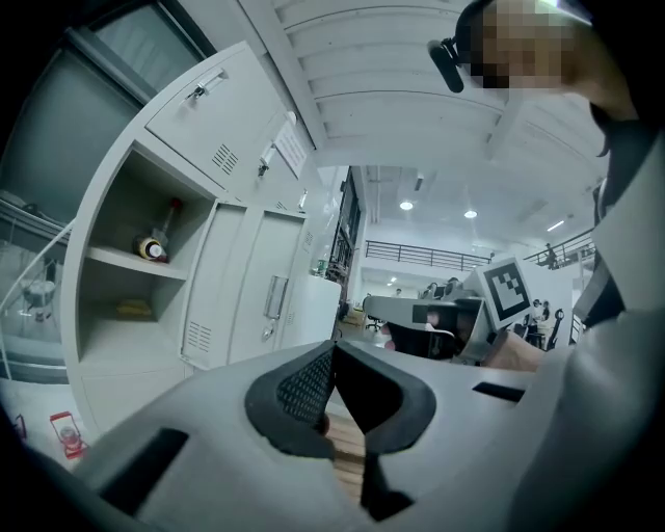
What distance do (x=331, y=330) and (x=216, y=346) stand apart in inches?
41.98

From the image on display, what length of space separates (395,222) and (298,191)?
198.60 inches

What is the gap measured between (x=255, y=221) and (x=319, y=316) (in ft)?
2.779

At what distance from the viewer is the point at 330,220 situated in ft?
3.810

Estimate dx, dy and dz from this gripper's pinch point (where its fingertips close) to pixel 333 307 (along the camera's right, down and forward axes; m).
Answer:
(0.000, 0.294, 1.107)

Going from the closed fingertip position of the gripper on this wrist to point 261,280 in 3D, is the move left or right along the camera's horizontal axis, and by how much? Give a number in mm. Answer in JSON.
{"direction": "left", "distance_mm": 165}

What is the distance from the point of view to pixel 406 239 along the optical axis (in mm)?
4916

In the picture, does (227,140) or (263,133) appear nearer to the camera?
(227,140)

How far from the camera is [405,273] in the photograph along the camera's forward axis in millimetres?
4833

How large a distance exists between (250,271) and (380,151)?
172.7 cm

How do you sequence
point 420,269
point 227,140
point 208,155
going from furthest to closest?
point 420,269 → point 227,140 → point 208,155

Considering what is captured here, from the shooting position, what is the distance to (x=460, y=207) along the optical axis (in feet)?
12.948

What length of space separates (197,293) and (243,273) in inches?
5.78

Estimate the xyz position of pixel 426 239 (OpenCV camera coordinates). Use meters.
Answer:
(3.192, -0.807, 4.811)

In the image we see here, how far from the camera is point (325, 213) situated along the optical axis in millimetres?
1041

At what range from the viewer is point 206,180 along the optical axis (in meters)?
0.293

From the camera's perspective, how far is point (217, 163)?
30.7 centimetres

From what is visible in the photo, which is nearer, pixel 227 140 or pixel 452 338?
pixel 452 338

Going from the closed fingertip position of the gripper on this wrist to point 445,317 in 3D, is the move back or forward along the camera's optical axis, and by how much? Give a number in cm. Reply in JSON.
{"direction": "forward", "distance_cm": 2.7}

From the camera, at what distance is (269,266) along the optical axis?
0.337 metres

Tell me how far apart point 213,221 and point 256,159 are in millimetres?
247

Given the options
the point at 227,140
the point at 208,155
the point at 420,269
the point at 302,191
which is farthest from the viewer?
the point at 420,269

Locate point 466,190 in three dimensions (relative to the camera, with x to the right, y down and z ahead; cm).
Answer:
(376.4, -204.7, 338.4)

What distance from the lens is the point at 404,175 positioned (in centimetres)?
390.1

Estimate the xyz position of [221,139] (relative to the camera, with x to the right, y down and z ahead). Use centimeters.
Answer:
(-28.5, -32.1, 29.3)

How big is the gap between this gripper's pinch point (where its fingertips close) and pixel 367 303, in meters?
0.078

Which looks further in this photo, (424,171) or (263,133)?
(424,171)
